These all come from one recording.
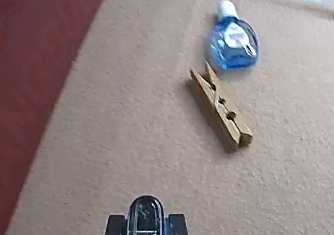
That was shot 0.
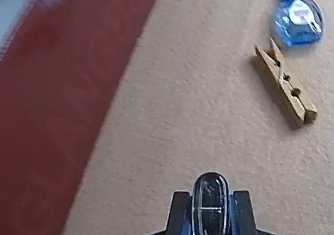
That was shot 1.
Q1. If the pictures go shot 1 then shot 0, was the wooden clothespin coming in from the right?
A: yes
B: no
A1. A

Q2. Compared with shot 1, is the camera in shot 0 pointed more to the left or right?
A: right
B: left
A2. A

